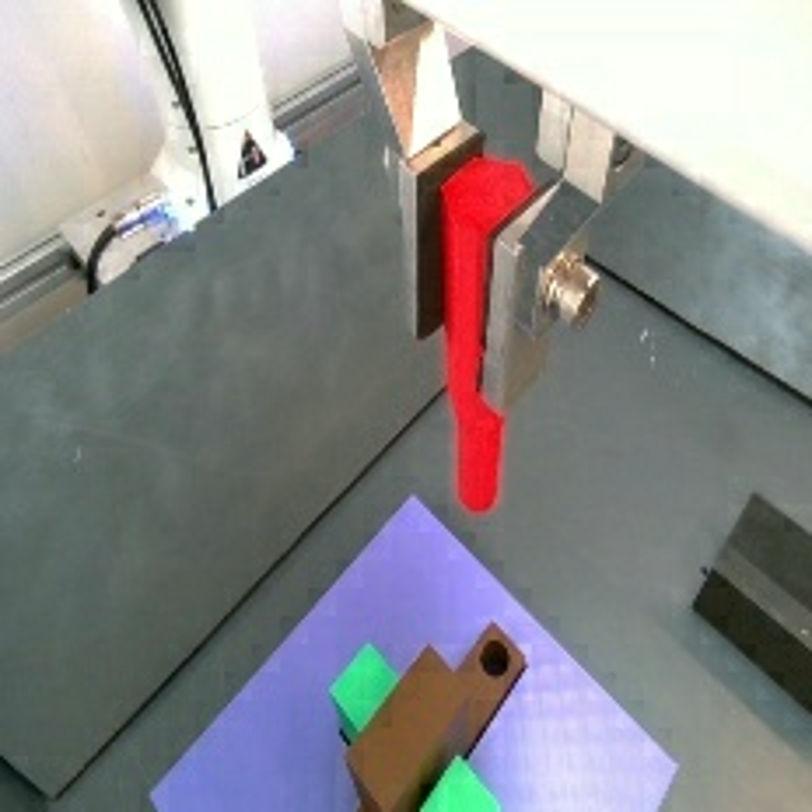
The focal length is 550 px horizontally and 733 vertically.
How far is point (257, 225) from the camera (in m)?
0.455
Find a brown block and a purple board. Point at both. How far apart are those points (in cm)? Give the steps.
Brown block: pixel (400, 757), depth ≈ 26.3 cm
Purple board: pixel (575, 782), depth ≈ 33.1 cm
Difference in the image plane ≈ 10.9 cm
Depth difference = 33.1 − 26.3 = 6.8 cm
Distance = √(difference in the image plane² + depth difference²) = √(10.9² + 6.8²) = 12.8 cm
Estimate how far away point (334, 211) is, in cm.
49.2
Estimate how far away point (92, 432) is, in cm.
39.1
